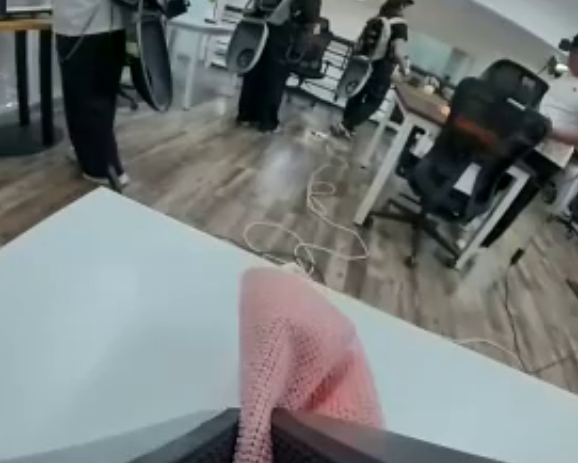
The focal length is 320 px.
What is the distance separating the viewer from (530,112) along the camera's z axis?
1297 millimetres

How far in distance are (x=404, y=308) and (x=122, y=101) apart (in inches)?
107.89

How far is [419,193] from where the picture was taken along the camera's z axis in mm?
1699

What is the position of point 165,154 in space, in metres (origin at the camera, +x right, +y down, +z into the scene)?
(-0.799, -0.508, 1.995)

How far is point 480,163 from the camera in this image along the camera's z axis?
151.8cm

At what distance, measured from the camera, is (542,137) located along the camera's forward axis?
4.519 feet

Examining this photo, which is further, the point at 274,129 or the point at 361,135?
the point at 361,135

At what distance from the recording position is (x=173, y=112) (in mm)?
2684

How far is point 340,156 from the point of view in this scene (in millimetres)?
2950

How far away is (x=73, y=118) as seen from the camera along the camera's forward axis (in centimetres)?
128.5

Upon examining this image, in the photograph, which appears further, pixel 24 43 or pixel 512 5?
pixel 512 5

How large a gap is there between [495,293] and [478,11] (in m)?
3.823

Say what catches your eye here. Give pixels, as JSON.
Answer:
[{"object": "cloth", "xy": [293, 340]}]

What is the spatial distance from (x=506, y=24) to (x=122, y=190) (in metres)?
4.885

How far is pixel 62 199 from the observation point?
1329mm

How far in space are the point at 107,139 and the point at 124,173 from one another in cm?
24.0

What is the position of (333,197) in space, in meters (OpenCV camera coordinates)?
(0.309, -0.236, 2.229)
